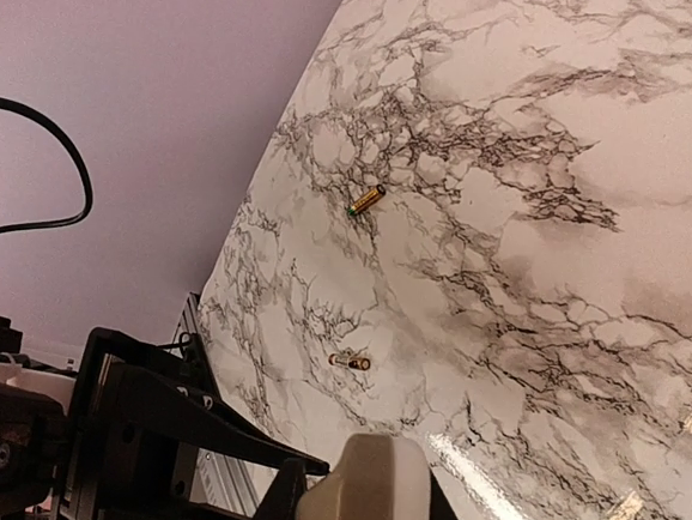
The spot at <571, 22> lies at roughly 9.3 inches from the camera.
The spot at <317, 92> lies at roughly 21.4 inches from the camera.
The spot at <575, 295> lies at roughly 7.9 inches from the camera.
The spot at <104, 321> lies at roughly 27.6 inches from the camera.
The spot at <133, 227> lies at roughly 25.7 inches from the camera.
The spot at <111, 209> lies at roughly 24.5 inches from the camera.
